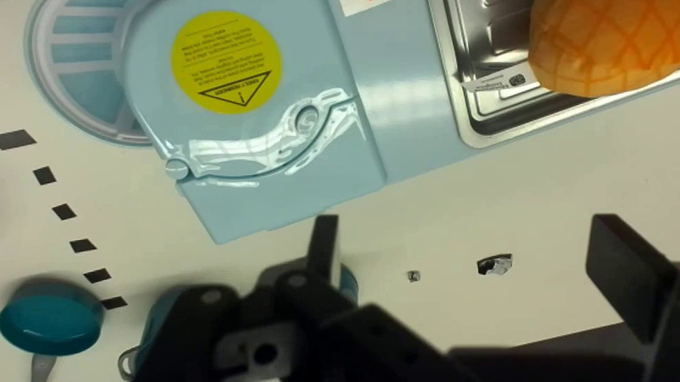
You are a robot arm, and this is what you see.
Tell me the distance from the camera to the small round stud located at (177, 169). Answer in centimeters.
About 34.6 centimetres

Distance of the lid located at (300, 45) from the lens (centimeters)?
About 30.6 centimetres

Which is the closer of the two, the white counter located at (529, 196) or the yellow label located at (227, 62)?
The yellow label

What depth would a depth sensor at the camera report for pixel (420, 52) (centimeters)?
About 32.1 centimetres

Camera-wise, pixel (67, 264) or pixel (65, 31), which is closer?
Pixel (65, 31)

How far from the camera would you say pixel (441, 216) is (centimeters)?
About 65.5 centimetres

